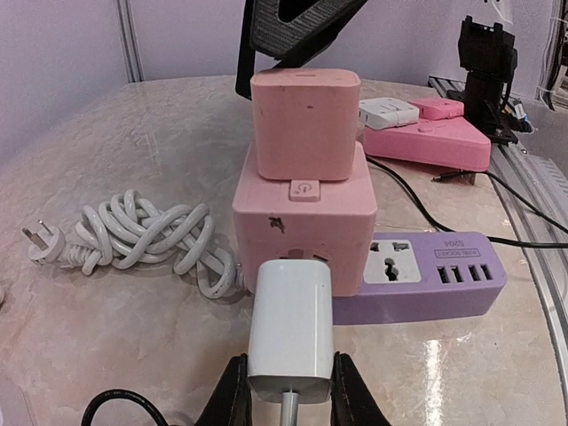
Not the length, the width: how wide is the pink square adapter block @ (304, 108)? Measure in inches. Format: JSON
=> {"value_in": 1.6}
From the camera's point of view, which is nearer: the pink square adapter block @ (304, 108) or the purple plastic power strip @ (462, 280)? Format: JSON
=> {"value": "pink square adapter block"}
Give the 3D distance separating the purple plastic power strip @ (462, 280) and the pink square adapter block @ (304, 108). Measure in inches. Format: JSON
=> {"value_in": 5.2}
